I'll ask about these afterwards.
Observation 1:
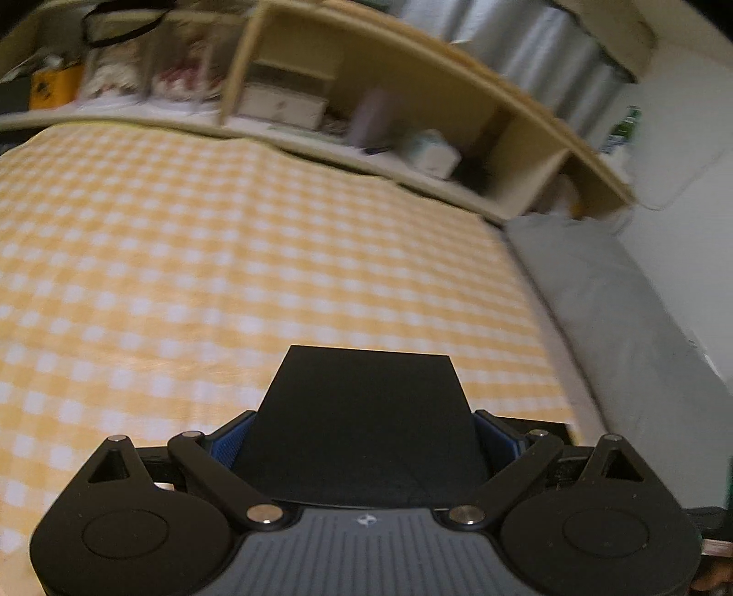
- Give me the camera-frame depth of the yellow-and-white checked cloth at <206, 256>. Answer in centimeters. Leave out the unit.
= 34.9
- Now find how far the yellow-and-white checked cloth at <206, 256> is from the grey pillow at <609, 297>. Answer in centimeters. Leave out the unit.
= 69.1
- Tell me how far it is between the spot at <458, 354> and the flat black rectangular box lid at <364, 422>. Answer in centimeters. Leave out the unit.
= 32.5
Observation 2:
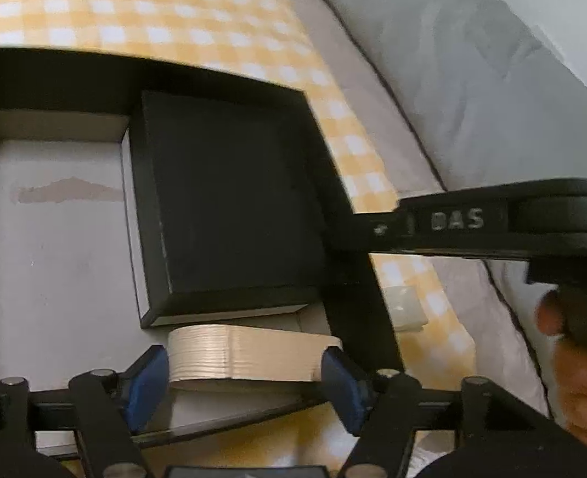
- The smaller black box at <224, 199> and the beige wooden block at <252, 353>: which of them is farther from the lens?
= smaller black box
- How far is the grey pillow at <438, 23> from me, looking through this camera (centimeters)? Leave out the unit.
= 43.4
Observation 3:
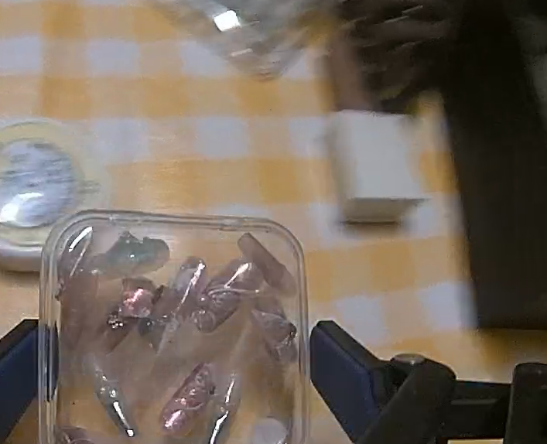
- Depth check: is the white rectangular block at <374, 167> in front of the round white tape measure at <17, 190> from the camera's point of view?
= no
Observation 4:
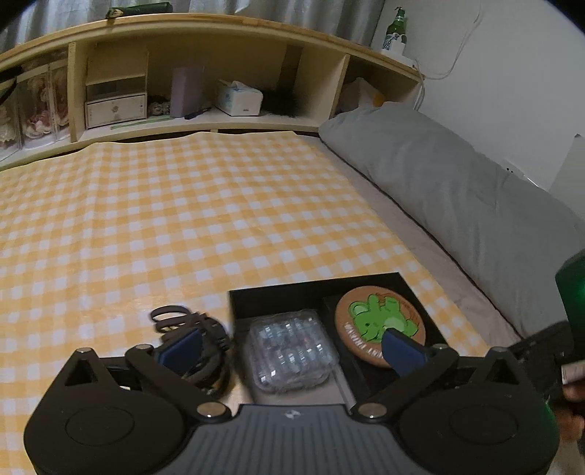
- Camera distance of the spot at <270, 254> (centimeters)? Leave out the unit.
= 37.8
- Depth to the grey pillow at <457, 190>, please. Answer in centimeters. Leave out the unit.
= 47.5
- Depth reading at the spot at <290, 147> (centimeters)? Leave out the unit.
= 62.8
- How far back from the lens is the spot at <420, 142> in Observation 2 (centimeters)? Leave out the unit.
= 46.8
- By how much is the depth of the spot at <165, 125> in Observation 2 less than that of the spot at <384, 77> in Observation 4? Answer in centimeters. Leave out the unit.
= 66.2
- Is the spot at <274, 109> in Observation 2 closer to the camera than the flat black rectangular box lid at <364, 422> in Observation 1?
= no
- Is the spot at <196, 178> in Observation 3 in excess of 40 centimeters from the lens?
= no
